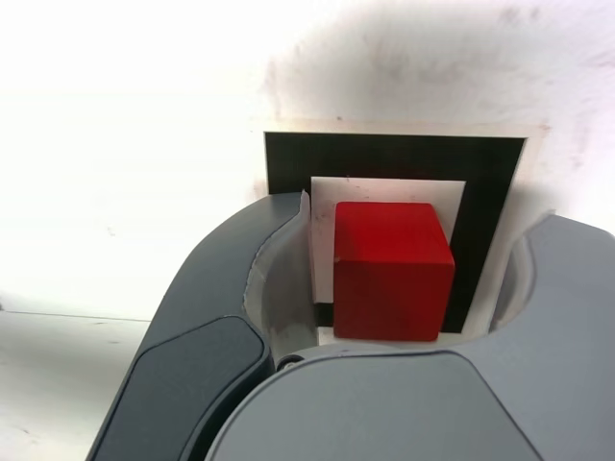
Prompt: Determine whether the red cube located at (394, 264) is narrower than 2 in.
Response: Yes

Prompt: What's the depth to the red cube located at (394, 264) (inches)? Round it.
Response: 5

